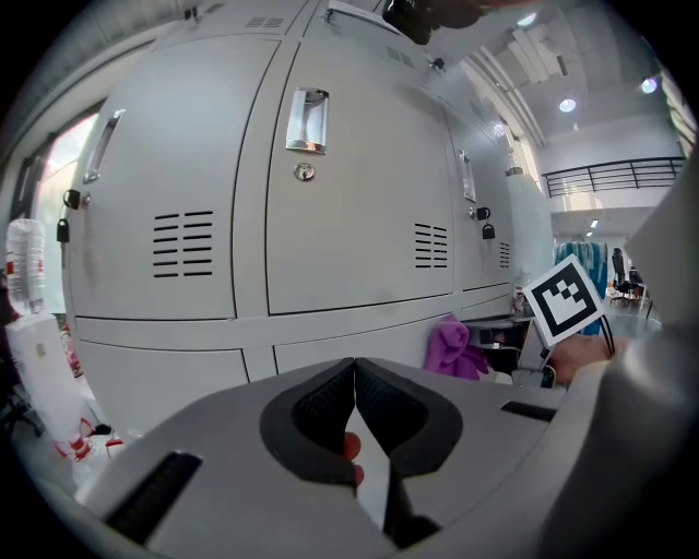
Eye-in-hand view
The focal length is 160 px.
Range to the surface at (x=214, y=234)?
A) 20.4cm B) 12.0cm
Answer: B)
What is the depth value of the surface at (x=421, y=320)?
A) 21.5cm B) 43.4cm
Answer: A)
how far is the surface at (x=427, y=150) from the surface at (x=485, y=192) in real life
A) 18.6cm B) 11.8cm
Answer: A)
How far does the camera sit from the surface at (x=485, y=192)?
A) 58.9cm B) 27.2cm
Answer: B)
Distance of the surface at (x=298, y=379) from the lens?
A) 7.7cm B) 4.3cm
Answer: A)
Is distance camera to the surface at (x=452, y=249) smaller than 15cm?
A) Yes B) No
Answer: B)
